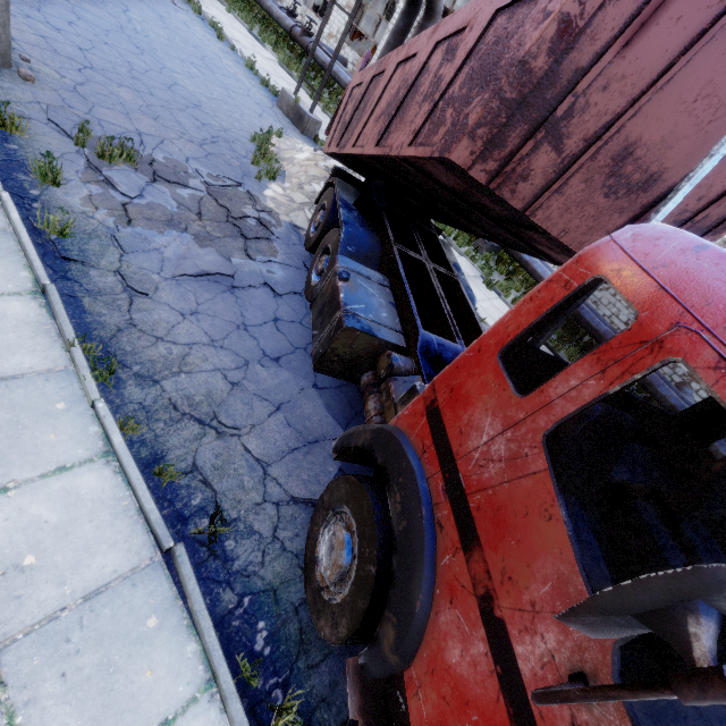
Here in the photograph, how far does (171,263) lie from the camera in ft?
16.8

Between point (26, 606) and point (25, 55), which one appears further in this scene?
point (25, 55)

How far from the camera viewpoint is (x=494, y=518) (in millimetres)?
1782

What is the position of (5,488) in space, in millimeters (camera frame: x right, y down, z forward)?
(-2681, 939, 2719)

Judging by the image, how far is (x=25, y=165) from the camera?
479 cm

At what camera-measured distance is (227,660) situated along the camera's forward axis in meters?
2.79

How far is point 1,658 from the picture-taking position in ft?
7.31

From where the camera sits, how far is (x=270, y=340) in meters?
5.21

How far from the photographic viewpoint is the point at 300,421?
4.59 m

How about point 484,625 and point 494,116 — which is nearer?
point 484,625

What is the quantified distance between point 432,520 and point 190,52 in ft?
48.9

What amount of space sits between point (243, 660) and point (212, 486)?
140 cm

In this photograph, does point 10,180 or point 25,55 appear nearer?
point 10,180

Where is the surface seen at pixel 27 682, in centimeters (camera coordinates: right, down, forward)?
(-206, 196, 223)

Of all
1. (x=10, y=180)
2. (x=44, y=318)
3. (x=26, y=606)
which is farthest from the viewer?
(x=10, y=180)

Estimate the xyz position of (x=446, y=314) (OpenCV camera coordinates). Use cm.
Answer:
(111, -64, 483)

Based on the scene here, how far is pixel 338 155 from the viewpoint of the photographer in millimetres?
7004

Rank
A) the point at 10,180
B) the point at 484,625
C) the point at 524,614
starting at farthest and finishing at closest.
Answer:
the point at 10,180, the point at 484,625, the point at 524,614

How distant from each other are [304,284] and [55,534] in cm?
483

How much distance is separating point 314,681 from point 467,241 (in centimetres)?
1406

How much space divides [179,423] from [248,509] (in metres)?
1.14

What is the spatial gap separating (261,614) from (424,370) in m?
2.69

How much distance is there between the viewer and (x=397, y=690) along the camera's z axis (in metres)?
1.98
